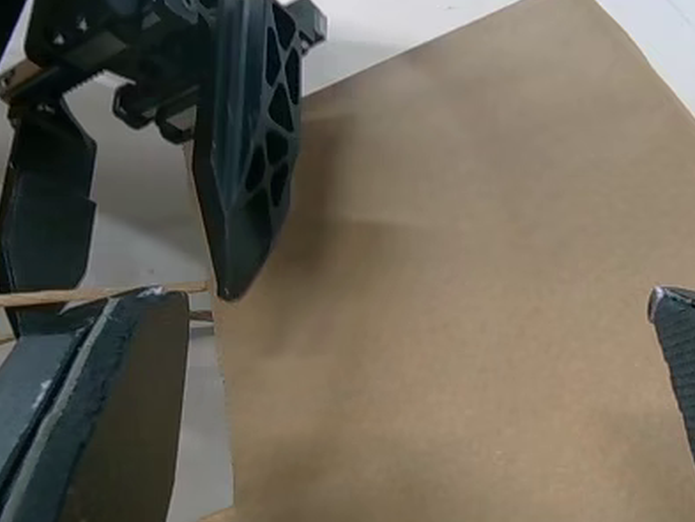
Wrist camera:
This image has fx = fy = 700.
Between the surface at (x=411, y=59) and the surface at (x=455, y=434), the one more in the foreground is the surface at (x=455, y=434).
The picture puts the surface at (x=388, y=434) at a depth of 149 mm.
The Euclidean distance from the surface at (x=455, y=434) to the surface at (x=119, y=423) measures 89 mm.
